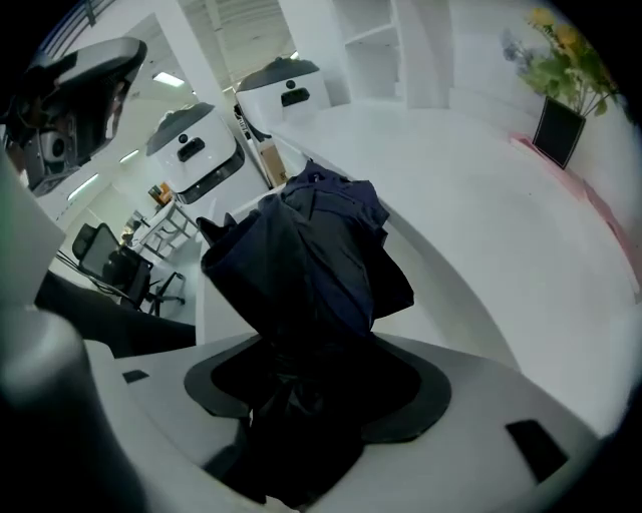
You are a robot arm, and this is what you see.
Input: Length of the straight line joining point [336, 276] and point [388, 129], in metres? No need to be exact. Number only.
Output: 0.29
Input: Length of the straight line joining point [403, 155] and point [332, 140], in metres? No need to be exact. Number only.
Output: 0.12
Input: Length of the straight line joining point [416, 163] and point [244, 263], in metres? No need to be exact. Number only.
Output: 0.19
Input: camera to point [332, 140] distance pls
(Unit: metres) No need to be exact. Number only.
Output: 0.21
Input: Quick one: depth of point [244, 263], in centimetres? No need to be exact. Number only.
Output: 7
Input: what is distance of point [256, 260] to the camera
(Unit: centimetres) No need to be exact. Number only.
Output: 7
